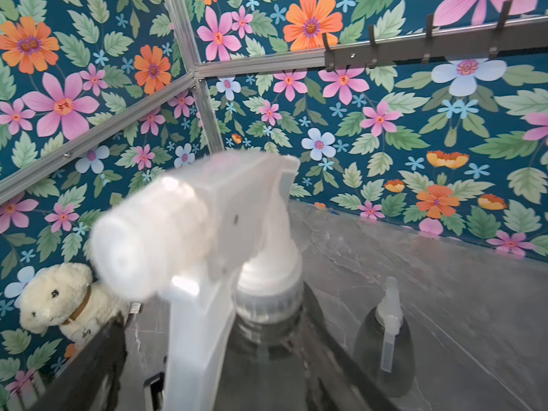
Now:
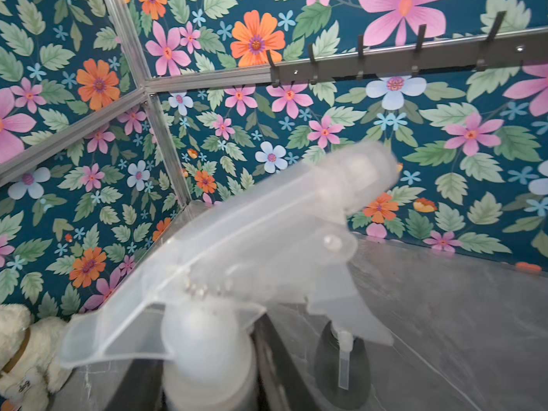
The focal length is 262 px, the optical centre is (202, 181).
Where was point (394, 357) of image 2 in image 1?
[441, 354]
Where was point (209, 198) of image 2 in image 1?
hidden
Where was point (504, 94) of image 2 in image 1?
out of view
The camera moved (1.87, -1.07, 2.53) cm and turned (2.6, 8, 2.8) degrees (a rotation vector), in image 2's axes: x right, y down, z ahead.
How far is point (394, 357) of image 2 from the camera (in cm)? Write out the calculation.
Match in image 1: (441, 354)
Lens distortion: small, but non-square pixels can throw off triangulation
Depth: about 43.3 cm
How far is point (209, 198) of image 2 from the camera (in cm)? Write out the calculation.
Match in image 1: hidden, so can't triangulate
Depth: about 90.1 cm
